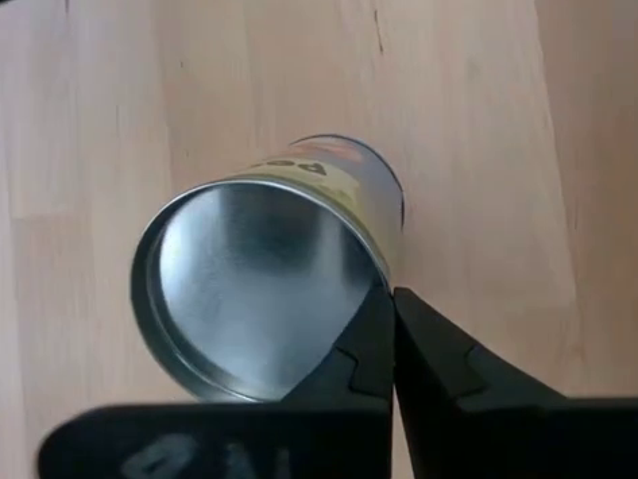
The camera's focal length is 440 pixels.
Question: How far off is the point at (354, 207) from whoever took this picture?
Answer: It's about 114 mm away.

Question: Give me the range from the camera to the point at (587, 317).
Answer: 185 mm from the camera.

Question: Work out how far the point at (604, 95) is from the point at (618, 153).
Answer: That's roughly 27 mm.

